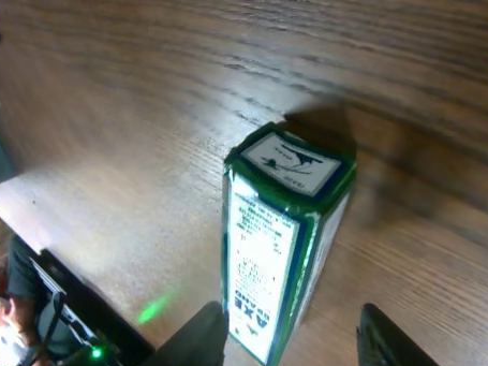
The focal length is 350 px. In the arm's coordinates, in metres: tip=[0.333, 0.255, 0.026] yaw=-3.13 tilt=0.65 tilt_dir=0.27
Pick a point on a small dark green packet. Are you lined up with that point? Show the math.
Small dark green packet: at (289, 178)
Spot straight below the gripper: (350, 249)
Offset right in the picture ~ -0.010 m
Offset up in the picture ~ 0.035 m
Picture right, in the arm's axes = (cos(yaw), sin(yaw)) = (cos(-3.13), sin(-3.13)) = (-1.000, -0.012)
Picture up, in the arm's axes = (-sin(yaw), cos(yaw)) = (0.012, -1.000)
Move = offset right * picture right + offset up * picture up = -0.010 * (-1.000, -0.012) + 0.035 * (0.012, -1.000) = (0.010, -0.035) m
Target = tip + move = (0.333, 0.255) + (0.010, -0.035) = (0.343, 0.220) m
Length of the move = sqrt(0.010**2 + (-0.035)**2) = 0.036 m
Lined up (within 0.02 m)? 0.036 >= 0.02, so no
